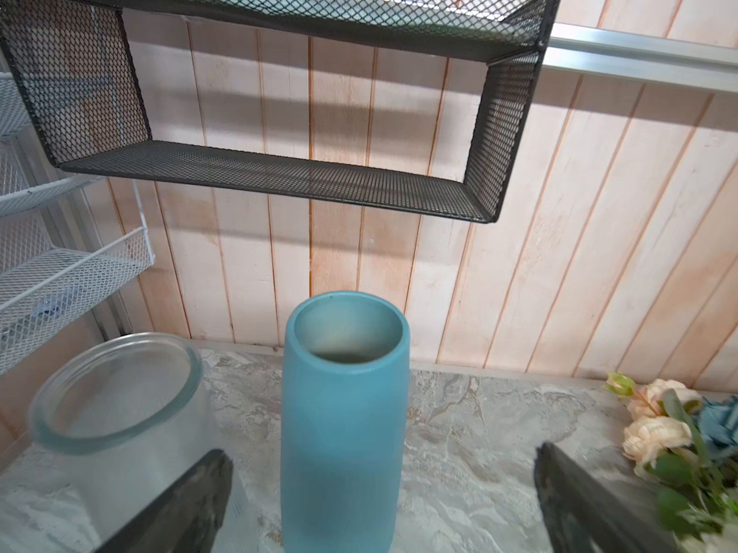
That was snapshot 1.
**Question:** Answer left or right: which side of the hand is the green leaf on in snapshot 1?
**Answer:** right

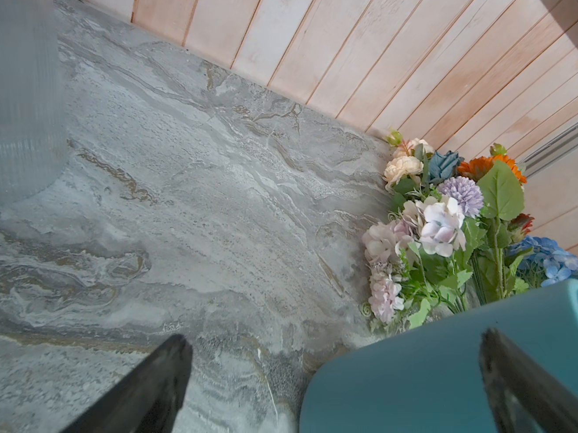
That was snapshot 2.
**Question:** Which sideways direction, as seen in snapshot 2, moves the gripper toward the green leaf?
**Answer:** right

